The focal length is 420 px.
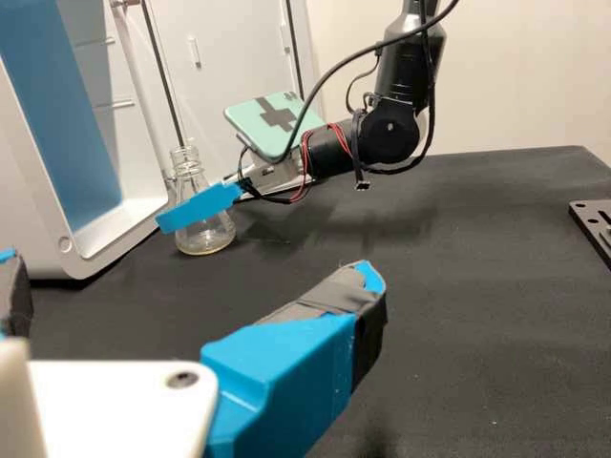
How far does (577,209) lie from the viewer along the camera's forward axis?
49.5 centimetres

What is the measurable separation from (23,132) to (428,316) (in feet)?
1.48

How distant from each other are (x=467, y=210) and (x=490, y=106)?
30.0 centimetres

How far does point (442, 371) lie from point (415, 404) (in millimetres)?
37

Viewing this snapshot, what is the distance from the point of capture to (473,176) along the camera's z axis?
0.67 metres

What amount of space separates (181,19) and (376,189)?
38.4cm

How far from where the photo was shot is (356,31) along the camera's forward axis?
2.449ft

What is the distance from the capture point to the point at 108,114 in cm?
66.2

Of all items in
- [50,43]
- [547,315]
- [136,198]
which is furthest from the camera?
[136,198]

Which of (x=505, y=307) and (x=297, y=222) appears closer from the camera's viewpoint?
(x=505, y=307)

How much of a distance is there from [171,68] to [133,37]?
0.06 meters

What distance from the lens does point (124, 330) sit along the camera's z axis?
42.0 centimetres

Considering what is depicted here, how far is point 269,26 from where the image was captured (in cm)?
65.5

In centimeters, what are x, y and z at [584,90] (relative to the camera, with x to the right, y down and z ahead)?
(46.9, -23.4, 72.3)

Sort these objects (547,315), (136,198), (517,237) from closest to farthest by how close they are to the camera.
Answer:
1. (547,315)
2. (517,237)
3. (136,198)

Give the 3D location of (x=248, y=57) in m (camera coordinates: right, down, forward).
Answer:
(-0.084, -0.267, 0.664)

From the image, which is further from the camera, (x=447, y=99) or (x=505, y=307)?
(x=447, y=99)

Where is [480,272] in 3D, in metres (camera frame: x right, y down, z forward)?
(0.173, 0.041, 0.420)

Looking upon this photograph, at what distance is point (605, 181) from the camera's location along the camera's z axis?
579 millimetres

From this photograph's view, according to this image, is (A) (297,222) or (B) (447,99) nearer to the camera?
(A) (297,222)

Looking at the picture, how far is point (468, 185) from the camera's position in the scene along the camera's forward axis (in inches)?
25.20

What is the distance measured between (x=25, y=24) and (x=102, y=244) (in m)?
0.30

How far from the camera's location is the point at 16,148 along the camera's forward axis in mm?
454
